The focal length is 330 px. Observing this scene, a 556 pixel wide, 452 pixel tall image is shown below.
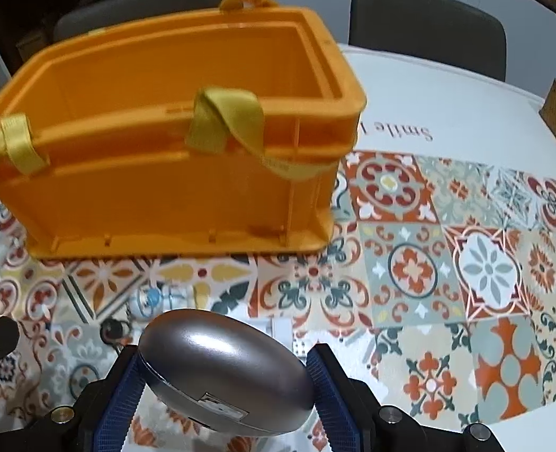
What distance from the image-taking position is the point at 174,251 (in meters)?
0.258

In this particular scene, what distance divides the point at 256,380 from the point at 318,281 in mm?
179

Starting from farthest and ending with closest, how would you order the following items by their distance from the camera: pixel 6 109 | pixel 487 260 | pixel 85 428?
pixel 487 260 → pixel 6 109 → pixel 85 428

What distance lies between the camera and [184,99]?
331mm

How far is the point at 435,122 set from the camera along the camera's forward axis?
0.411 metres

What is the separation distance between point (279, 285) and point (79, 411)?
20.4 centimetres

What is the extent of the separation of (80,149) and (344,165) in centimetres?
26.0

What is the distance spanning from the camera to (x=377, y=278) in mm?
268

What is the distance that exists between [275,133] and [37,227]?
0.721 feet

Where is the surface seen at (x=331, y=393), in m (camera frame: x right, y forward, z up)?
(0.018, 0.088, -0.049)

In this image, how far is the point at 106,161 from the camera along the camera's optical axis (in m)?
0.176

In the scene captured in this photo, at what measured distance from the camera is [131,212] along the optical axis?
23.4 centimetres

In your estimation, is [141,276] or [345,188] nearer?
[141,276]

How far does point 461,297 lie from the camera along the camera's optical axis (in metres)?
0.261

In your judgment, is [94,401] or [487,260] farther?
[487,260]

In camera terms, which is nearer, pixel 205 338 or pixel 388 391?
pixel 205 338

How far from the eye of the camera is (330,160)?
0.619 ft

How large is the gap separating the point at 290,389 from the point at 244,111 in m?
0.121

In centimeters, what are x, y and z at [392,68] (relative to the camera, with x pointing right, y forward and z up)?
(20.5, 49.7, 27.4)

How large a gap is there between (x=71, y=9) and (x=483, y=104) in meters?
1.304

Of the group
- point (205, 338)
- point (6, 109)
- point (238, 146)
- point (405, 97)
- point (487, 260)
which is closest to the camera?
point (205, 338)

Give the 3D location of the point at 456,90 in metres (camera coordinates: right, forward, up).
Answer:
(0.320, 0.480, 0.243)

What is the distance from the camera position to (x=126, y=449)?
0.177m
